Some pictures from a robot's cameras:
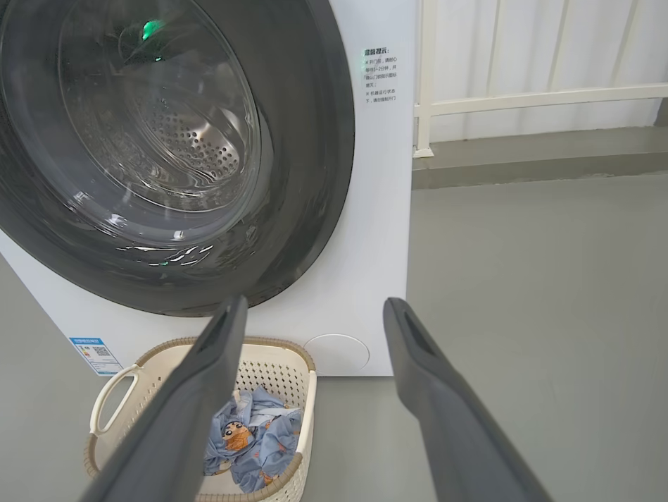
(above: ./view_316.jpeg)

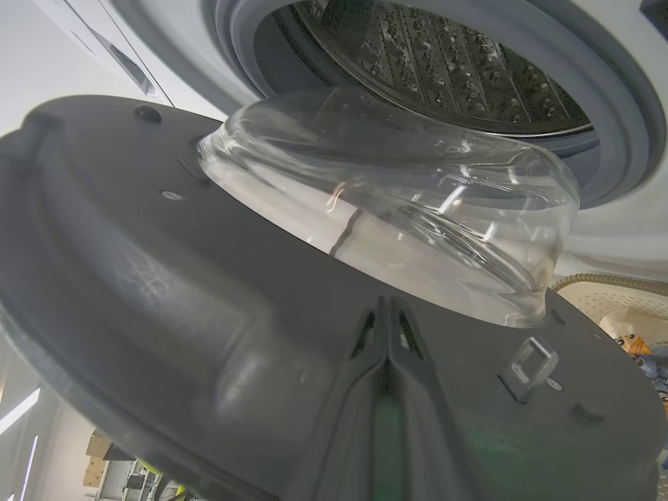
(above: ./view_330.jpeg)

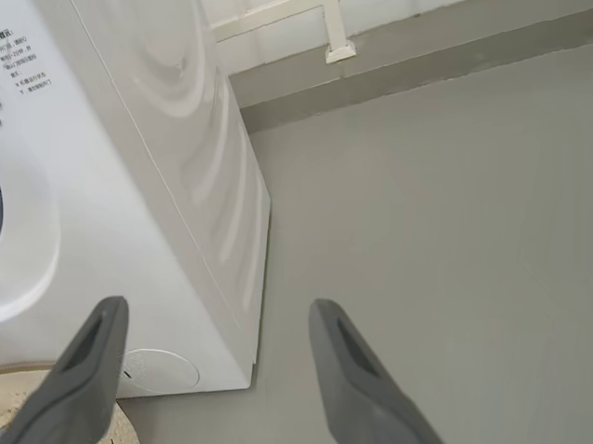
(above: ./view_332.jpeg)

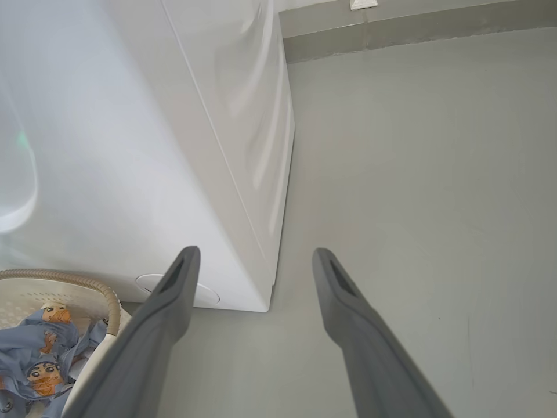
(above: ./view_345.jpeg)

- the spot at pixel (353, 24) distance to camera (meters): 0.74
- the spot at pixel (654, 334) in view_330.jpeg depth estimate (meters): 0.36
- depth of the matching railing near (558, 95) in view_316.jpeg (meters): 1.11
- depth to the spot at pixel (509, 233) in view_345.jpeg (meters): 0.39
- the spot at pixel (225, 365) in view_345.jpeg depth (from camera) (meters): 0.35
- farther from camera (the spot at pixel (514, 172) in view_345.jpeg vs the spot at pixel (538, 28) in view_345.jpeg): spot at pixel (538, 28) in view_345.jpeg
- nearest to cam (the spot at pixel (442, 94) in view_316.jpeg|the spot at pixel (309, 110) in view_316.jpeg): spot at pixel (309, 110) in view_316.jpeg
